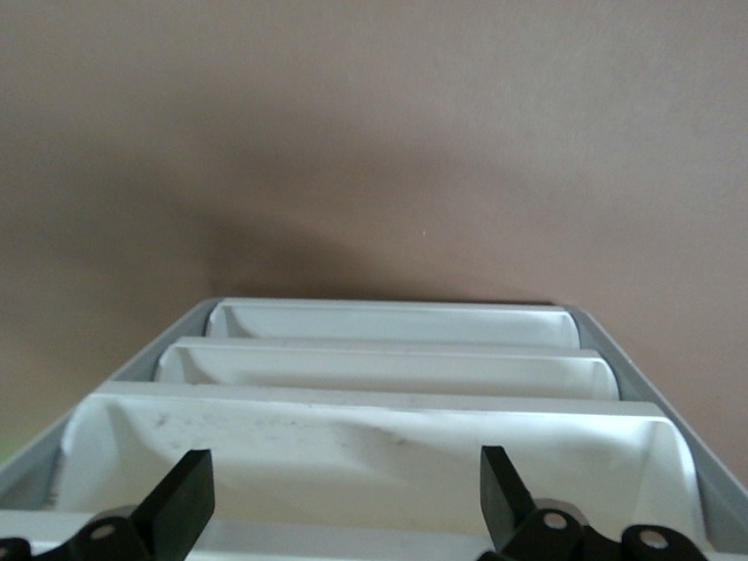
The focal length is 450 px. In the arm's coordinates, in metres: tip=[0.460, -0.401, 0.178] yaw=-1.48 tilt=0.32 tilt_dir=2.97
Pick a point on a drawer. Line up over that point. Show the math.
Drawer: pixel (374, 450)
Where the gripper would land: (360, 399)
Gap right in the picture ~ 0.007 m
Gap up in the picture ~ -0.025 m
Picture right, in the arm's axes = (cos(yaw), sin(yaw)) = (cos(-1.48), sin(-1.48)) = (0.091, -0.996)
Picture up, in the arm's axes = (-sin(yaw), cos(yaw)) = (0.996, 0.091)
Move = gap right * picture right + gap up * picture up = 0.007 * (0.091, -0.996) + (-0.025) * (0.996, 0.091) = (-0.024, -0.009) m
Goal = tip + move = (0.460, -0.401) + (-0.024, -0.009) = (0.436, -0.410) m
Length of the move = sqrt((-0.024)**2 + (-0.009)**2) = 0.026 m
Lined up before the move (within 0.02 m)? 0.026 >= 0.02, so no
